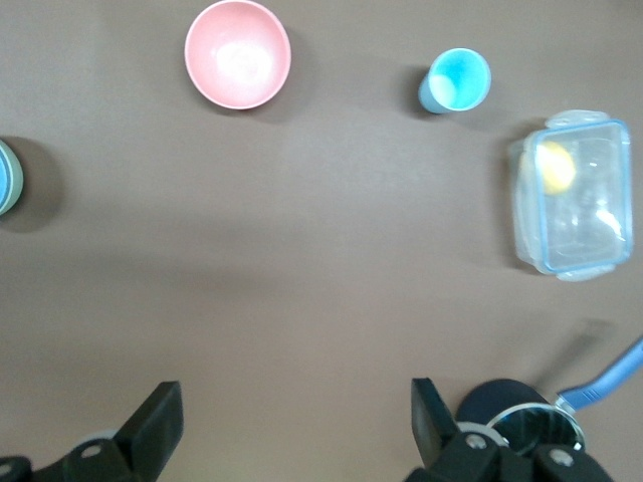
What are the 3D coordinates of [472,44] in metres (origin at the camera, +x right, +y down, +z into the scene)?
(0.215, -0.287, 0.559)

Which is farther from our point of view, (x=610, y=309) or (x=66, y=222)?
(x=610, y=309)

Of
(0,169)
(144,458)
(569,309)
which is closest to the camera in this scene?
(144,458)

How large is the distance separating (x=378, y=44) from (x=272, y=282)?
0.382 m

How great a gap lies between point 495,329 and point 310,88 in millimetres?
477

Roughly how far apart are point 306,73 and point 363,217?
22.4cm

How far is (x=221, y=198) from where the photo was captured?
57.8 centimetres

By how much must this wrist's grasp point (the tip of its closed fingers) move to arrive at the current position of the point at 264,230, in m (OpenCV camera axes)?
(-0.079, -0.078, 0.424)

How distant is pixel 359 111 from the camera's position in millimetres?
567

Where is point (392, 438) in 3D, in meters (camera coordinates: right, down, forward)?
(0.116, 0.332, 0.655)

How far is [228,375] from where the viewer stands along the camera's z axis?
623mm

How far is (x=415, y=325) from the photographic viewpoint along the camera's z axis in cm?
62.4

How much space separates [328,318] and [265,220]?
18.3 cm

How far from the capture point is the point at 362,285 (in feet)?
1.996

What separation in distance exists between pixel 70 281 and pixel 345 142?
0.467 m

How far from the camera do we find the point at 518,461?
10.3 centimetres

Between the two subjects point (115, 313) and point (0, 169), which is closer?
point (0, 169)

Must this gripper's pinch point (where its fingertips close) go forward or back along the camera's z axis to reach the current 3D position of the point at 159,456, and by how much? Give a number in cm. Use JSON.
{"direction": "back", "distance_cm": 3.6}

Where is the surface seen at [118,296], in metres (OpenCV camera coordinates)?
(-0.318, 0.084, 0.596)

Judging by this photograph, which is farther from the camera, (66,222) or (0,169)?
(66,222)

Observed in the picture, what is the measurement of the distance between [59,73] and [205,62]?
0.217 m

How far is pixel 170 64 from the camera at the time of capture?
21.51 inches

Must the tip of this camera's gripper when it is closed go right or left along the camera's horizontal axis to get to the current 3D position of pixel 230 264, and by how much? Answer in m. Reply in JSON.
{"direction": "left", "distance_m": 0.132}

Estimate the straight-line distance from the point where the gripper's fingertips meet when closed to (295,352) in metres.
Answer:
0.474

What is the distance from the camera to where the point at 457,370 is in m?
0.640

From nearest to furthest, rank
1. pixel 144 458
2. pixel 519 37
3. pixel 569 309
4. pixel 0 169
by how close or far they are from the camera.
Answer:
pixel 144 458 → pixel 0 169 → pixel 519 37 → pixel 569 309

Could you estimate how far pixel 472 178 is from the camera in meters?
0.590
